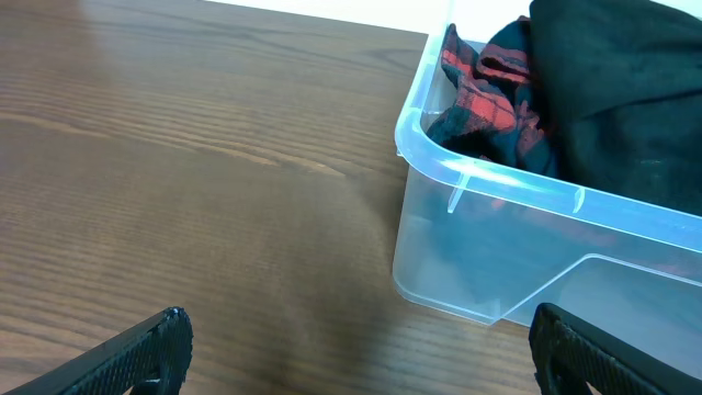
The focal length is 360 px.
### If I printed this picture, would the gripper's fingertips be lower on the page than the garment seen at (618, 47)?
Yes.

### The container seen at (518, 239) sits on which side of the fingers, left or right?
Right.

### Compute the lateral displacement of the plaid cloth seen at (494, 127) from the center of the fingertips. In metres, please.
Right 0.074 m.

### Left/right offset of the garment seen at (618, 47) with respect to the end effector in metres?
Right 0.157 m.

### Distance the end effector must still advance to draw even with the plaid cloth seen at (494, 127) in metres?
Around 0.111 m.

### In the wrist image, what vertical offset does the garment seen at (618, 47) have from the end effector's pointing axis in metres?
Up 0.060 m.

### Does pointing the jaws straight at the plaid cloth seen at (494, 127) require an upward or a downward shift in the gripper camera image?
Up.

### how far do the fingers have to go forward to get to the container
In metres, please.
Around 0.067 m.

